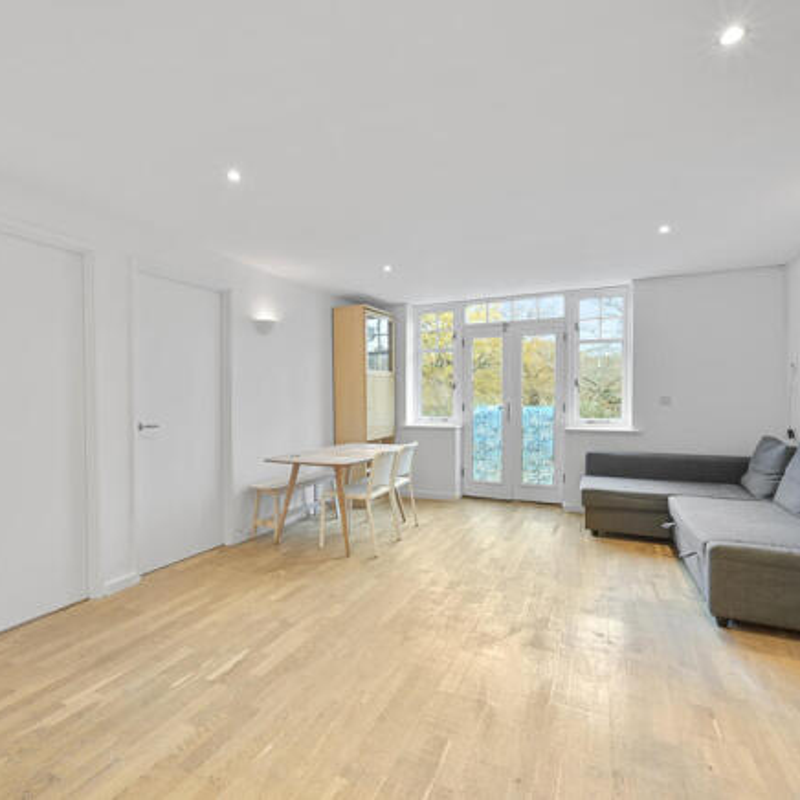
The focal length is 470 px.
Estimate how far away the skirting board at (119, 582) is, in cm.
285.3
